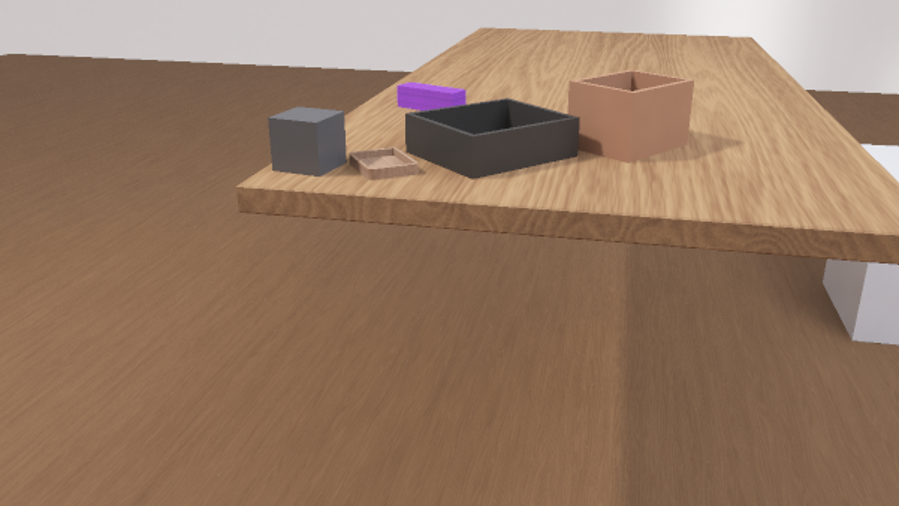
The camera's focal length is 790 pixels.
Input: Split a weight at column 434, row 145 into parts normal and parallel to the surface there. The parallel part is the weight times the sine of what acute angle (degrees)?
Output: Roughly 90 degrees.
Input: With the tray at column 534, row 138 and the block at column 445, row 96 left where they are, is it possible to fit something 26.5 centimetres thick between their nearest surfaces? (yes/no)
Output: No.
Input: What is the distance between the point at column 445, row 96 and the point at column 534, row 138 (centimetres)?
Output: Roughly 27.0 centimetres.
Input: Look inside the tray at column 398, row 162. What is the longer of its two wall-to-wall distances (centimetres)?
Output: Roughly 6.5 centimetres.
